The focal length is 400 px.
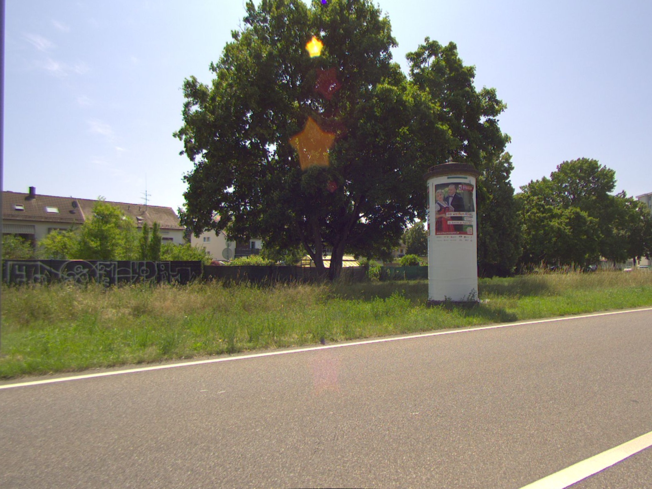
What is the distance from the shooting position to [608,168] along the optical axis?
233 feet

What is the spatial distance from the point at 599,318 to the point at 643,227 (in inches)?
3520

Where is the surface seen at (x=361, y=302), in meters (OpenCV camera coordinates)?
(1.02, 1.58, 11.37)

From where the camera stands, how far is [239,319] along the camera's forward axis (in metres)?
8.32

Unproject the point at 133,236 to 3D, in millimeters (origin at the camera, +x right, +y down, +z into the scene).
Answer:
(-13864, -556, 29148)

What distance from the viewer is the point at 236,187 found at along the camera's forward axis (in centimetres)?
2425

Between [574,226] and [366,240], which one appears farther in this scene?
[574,226]

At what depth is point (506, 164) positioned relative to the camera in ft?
148

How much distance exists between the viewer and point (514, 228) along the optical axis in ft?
147

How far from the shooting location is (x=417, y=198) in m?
25.8

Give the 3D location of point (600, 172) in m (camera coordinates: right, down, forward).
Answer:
(48.38, -12.26, 69.78)

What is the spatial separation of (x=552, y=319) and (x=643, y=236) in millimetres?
88868

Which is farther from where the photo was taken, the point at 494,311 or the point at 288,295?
the point at 288,295

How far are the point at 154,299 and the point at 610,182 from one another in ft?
275

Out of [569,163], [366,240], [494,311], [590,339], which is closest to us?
[590,339]

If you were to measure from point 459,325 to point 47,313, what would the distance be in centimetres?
846

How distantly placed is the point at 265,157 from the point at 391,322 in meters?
15.4

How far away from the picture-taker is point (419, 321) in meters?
8.40

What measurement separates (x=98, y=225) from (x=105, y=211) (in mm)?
1079

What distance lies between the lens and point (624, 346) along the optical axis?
21.3 ft

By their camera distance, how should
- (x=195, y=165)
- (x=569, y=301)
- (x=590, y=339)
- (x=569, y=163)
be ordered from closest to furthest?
(x=590, y=339) → (x=569, y=301) → (x=195, y=165) → (x=569, y=163)

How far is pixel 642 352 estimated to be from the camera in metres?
6.23

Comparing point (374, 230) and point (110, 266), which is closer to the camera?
point (110, 266)
